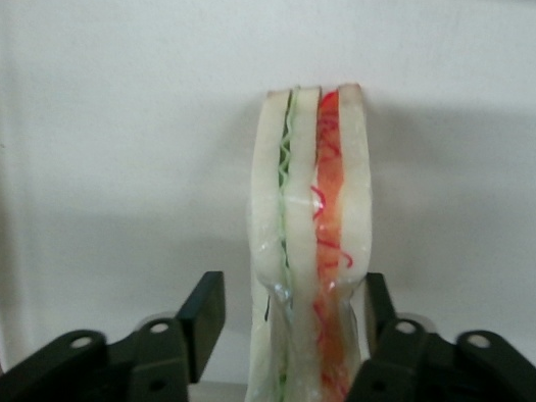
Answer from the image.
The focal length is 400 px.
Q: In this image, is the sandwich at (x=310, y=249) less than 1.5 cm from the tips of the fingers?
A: No.
